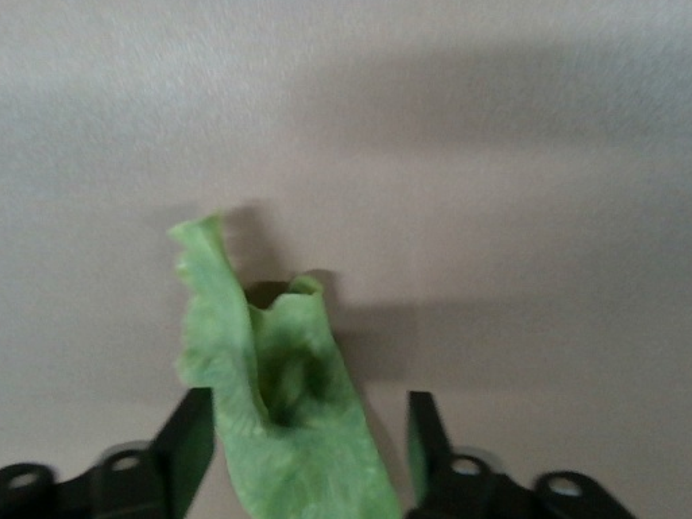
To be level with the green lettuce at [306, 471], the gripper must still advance 23 millimeters.
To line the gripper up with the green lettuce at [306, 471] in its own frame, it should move 3 millimeters left and 27 millimeters down.
